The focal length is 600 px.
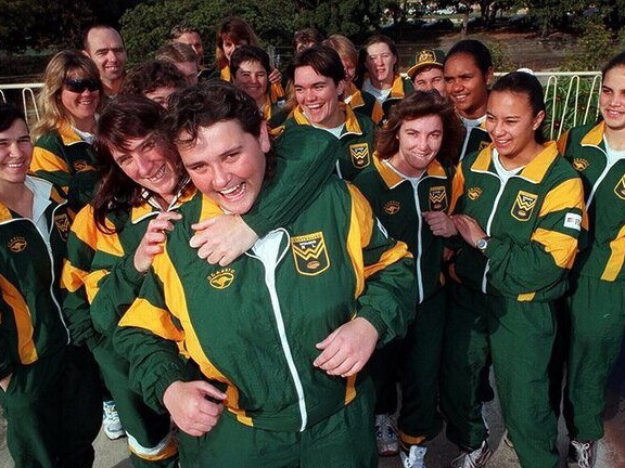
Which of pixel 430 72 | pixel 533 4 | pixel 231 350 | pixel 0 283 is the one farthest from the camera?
pixel 533 4

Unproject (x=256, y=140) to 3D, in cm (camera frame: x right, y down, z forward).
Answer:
(-17, -29, 184)

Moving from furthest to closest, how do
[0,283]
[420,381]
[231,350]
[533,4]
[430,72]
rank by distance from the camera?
[533,4], [430,72], [420,381], [0,283], [231,350]

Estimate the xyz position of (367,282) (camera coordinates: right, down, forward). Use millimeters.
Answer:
(184, 163, 2013)

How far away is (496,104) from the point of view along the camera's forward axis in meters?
2.79

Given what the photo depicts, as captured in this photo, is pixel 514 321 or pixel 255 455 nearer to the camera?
pixel 255 455

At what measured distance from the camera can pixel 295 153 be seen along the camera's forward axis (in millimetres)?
1982

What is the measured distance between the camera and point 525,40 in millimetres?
42413

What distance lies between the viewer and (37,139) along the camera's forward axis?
348 cm

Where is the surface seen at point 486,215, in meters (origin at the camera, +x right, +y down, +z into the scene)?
(0.85, -0.09, 2.91)

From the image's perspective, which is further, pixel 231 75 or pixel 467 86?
pixel 231 75

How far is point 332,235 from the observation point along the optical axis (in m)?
1.90

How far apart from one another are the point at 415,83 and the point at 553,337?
2.06 metres

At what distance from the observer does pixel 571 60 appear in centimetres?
1258

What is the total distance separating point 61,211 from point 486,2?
4809 cm

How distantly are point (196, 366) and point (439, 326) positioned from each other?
59.9 inches

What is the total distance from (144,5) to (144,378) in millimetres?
26343

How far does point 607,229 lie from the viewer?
2.99m

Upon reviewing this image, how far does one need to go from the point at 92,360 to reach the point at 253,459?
1382 mm

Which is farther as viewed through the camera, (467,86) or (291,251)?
(467,86)

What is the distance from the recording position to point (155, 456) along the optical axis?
2.91m

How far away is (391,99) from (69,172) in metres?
2.56

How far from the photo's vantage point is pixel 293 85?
385 cm
